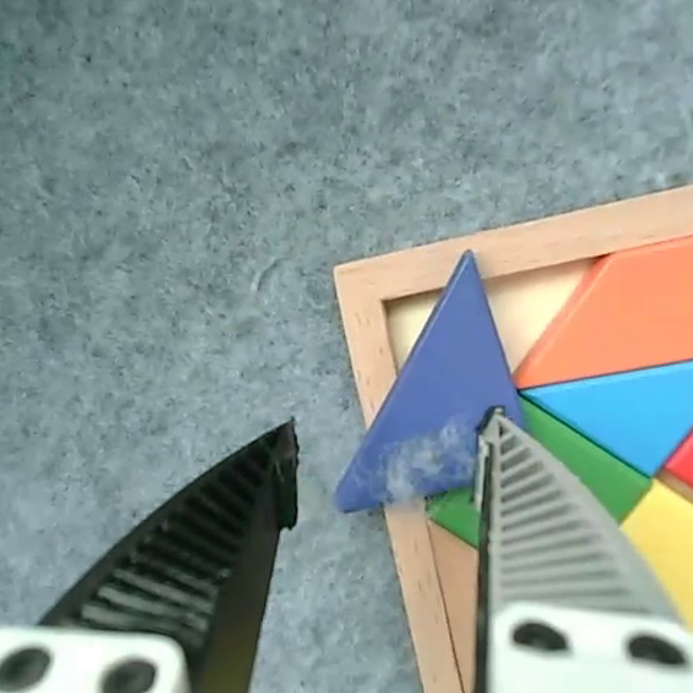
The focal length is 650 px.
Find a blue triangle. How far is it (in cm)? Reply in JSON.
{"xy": [641, 412], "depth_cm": 13.8}
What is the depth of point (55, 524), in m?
0.18
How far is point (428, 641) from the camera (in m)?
0.16
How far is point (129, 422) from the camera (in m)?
0.17
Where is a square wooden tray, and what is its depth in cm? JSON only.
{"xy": [387, 292], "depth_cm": 14.3}
